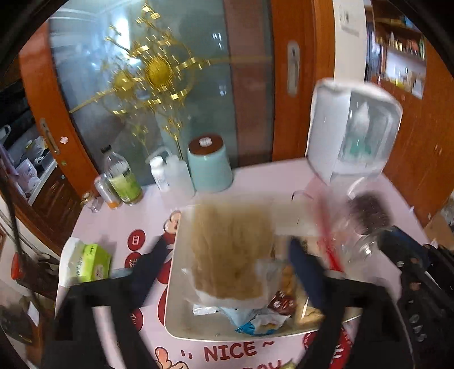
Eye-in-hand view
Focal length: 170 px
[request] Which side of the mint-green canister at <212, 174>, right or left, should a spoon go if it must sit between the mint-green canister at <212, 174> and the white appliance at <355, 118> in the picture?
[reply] right
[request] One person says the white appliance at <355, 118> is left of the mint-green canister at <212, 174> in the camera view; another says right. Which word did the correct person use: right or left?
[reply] right
